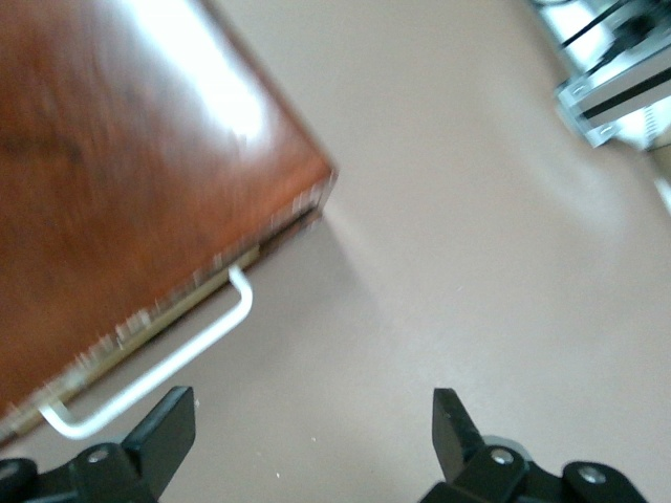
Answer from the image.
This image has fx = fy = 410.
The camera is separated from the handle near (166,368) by 287 mm.
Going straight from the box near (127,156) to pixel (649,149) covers 566 mm.
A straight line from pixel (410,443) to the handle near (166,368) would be 303 mm long.
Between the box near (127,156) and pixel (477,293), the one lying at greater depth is pixel (477,293).
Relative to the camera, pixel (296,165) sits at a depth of 241 mm.
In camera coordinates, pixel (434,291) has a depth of 467 mm.
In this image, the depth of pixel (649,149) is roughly 489 mm.
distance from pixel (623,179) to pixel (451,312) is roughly 268 mm
